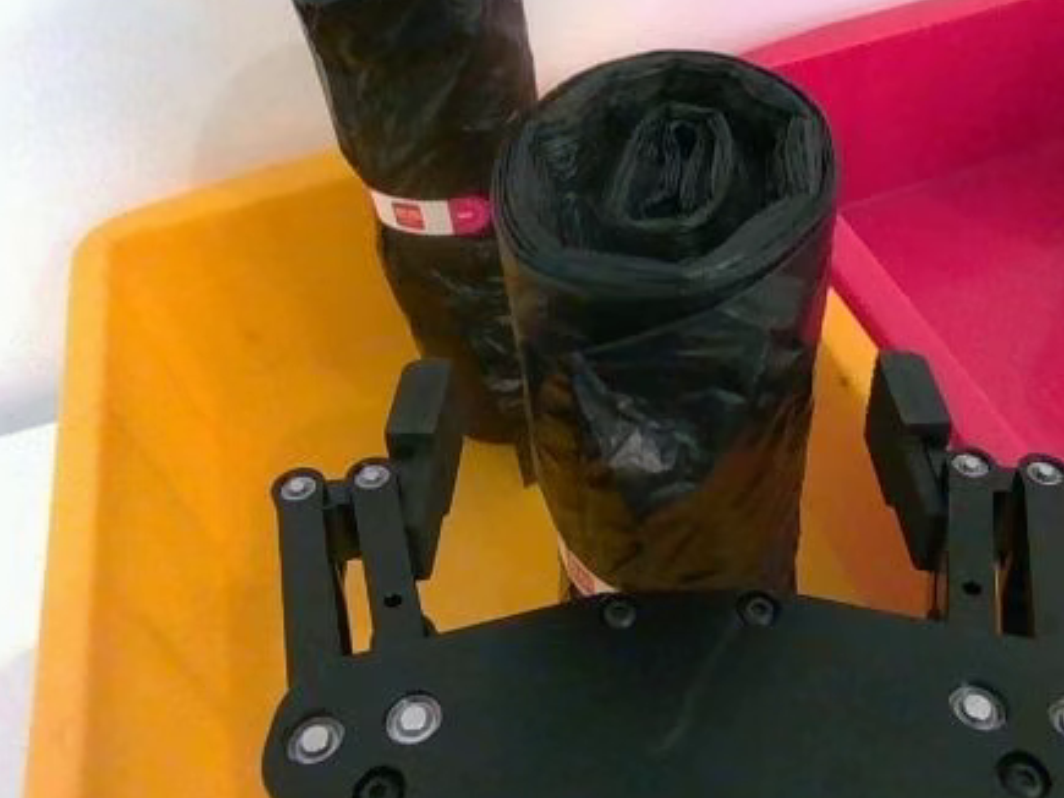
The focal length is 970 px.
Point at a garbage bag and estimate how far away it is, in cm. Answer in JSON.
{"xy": [671, 319], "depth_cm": 10.2}
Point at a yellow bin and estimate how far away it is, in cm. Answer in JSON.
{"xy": [174, 444], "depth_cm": 26.4}
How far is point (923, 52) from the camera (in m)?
0.317
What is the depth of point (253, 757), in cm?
22.2
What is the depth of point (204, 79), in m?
0.267
